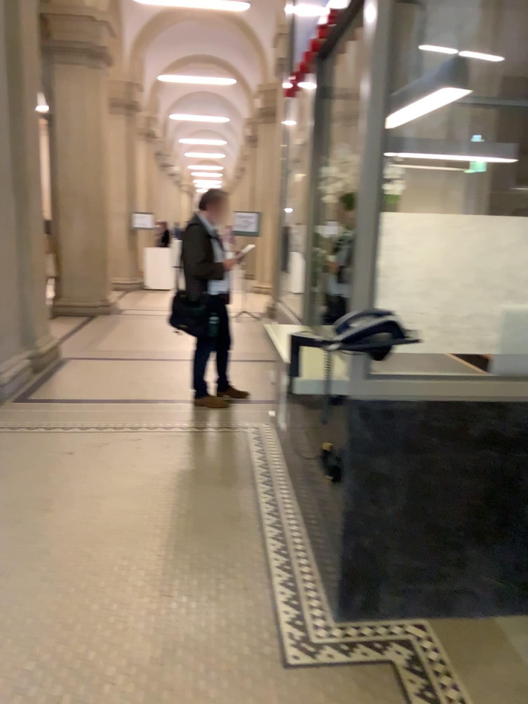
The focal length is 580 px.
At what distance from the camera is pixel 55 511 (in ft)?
10.2

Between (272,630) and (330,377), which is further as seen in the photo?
(272,630)

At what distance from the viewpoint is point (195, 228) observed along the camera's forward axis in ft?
15.4

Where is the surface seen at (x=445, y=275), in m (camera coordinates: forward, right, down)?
(2.11, 0.65, -0.27)

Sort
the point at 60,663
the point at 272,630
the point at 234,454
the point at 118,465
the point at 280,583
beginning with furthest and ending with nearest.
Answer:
the point at 234,454 > the point at 118,465 > the point at 280,583 > the point at 272,630 > the point at 60,663

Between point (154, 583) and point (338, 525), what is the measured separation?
2.78 feet

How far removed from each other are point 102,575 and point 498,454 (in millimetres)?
1743

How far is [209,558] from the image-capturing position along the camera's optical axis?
271cm

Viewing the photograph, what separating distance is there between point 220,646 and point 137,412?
9.39 ft

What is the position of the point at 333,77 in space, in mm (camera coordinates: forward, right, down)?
(3002, 349, -1409)

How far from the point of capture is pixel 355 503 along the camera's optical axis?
2217 millimetres

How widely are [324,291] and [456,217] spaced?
5.44ft

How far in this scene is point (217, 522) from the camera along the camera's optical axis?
304 cm

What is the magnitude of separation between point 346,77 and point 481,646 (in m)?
2.64

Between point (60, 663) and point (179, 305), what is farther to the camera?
point (179, 305)

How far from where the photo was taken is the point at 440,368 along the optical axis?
2172mm

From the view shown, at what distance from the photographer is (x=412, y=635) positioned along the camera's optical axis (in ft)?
7.34

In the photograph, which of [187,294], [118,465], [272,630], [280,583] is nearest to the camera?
[272,630]

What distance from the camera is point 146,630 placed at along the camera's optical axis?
7.27ft

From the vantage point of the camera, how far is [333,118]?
121 inches

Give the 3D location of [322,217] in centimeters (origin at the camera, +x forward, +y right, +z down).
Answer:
(367, 36, -84)

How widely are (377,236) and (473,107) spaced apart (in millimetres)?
2678

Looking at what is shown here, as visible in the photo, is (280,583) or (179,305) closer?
(280,583)
